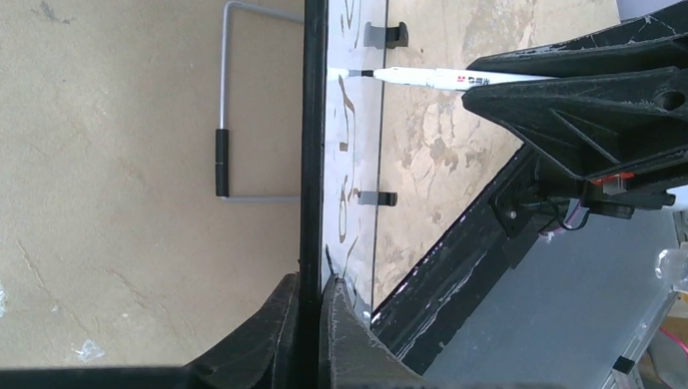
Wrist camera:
> Estimate the camera's range to the point at (221, 3). [centimeters] A rough figure will do. Digits only.
33
> the depth at the point at (645, 364), in centimeters? A rough figure will do. Digits only.
105
> distance camera the point at (658, 151)
[centimeters] A rough figure will do. Digits only.
19
> Does the point at (532, 282) fall at a range of less than 40 cm from the camera?
no
> Tell me how far into the scene the point at (683, 130) sits, measured from the camera. [centimeters] A rough figure will do. Digits only.
18
